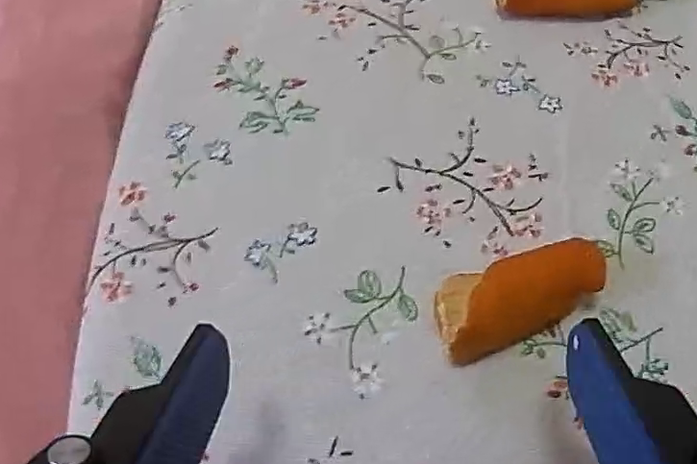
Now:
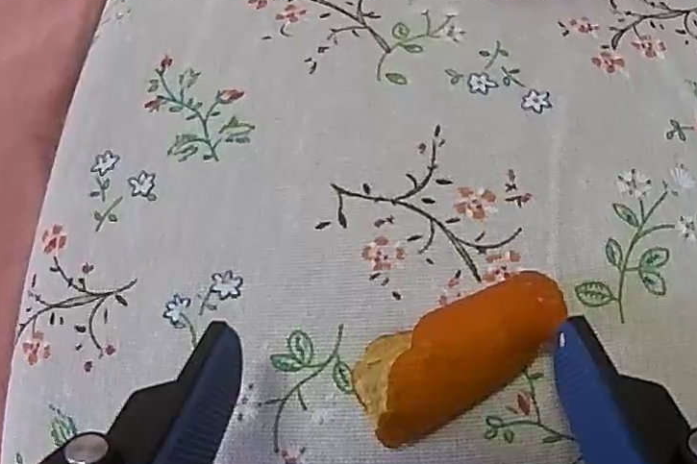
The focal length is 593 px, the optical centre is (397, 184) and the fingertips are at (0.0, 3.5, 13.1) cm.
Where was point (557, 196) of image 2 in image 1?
[568, 176]
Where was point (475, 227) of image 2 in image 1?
[506, 195]
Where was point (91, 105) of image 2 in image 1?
[160, 83]
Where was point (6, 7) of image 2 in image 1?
out of view
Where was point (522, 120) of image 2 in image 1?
[539, 118]
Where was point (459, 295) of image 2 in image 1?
[501, 246]
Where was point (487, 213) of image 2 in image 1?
[515, 185]
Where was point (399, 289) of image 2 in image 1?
[449, 239]
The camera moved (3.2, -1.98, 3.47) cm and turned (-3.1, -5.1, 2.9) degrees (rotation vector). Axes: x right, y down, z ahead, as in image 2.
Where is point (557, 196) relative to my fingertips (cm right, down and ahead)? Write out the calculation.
Same point in image 1: (568, 176)
Lens distortion: small
Without the rotation = (568, 176) rotated by (3.1, 5.1, -2.9) degrees = (626, 133)
Disparity in x = 626 - 557 = 69 px
Pixels from centre = 626 - 397 = 229 px
Depth = (focal length * move right - pixels from centre * move ahead) / disparity = (593 * 3.2 - 229 * 3.47) / 69 = (1897.6 - 794.63) / 69 = 1102.97 / 69 = 16.0 cm
Right of the camera = (x - centre x) * depth / focal length = (557 - 397) * 16.0 / 593 = 4.3 cm
Down from the camera = (y - centre y) * depth / focal length = (196 - 184) * 16.0 / 593 = 0.3 cm
Offset = (right, down, depth) - fingertips = (4.3, 0.3, 16.0) - (0.0, 3.5, 13.1) = (4.3, -3.2, 2.9) cm
If I closed now, would that point be between the fingertips? no
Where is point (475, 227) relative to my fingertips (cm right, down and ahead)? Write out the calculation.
Same point in image 1: (506, 195)
Lens distortion: small
Without the rotation = (506, 195) rotated by (3.1, 5.1, -2.9) degrees = (561, 156)
Disparity in x = 561 - 475 = 86 px
Pixels from centre = 561 - 397 = 164 px
Depth = (focal length * move right - pixels from centre * move ahead) / disparity = (593 * 3.2 - 164 * 3.47) / 86 = (1897.6 - 569.08) / 86 = 1328.52 / 86 = 15.4 cm
Right of the camera = (x - centre x) * depth / focal length = (475 - 397) * 15.4 / 593 = 2.0 cm
Down from the camera = (y - centre y) * depth / focal length = (227 - 184) * 15.4 / 593 = 1.1 cm
Offset = (right, down, depth) - fingertips = (2.0, 1.1, 15.4) - (0.0, 3.5, 13.1) = (2.0, -2.4, 2.3) cm
If I closed now, would that point be between the fingertips? no
